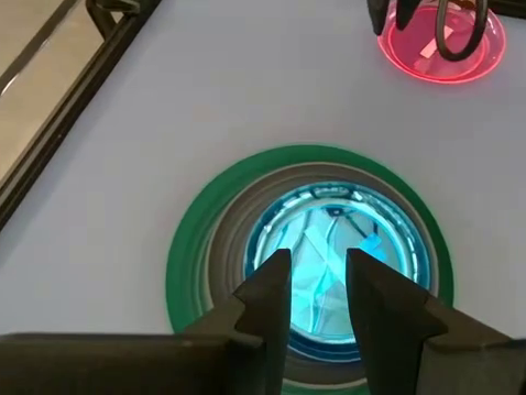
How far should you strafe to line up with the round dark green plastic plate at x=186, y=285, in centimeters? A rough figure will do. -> 10 centimeters to the left.
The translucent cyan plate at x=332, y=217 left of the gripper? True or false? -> False.
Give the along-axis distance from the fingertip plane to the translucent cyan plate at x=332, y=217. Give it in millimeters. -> Around 211 millimeters.
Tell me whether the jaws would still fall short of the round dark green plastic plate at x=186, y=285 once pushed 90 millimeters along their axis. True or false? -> True.
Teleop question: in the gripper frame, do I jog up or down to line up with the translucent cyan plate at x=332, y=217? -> Down.
